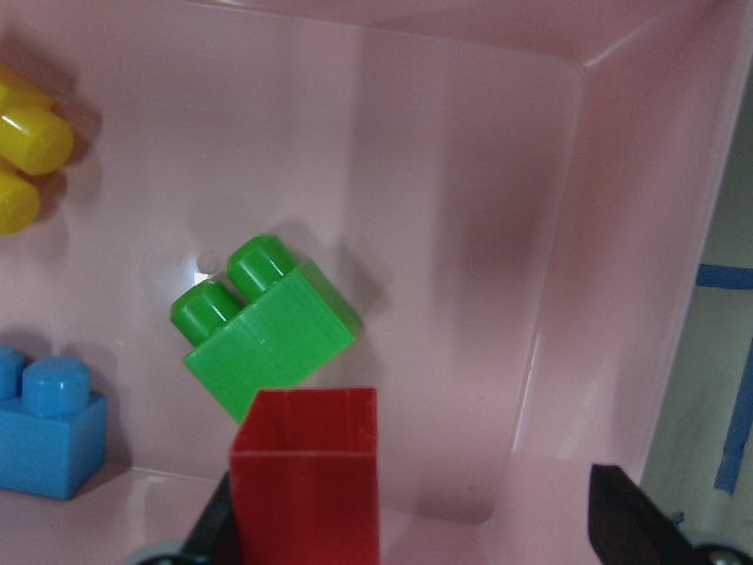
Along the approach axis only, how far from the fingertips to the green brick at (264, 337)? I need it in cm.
Approximately 6.4 cm.
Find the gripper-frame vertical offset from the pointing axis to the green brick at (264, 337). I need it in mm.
It's 29 mm up in the gripper's frame.
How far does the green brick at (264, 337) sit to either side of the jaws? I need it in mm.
58 mm left, more or less.
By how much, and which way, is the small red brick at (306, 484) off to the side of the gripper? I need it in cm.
Maybe 2.8 cm left.
